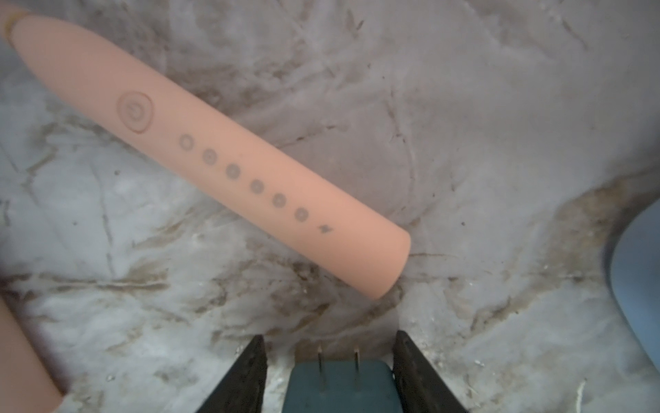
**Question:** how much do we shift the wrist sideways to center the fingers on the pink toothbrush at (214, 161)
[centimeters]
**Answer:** left 3.3 centimeters

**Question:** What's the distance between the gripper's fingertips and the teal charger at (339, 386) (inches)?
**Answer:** 0.6 inches

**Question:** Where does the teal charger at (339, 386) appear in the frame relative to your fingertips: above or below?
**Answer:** below

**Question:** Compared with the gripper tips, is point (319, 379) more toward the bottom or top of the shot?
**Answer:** bottom

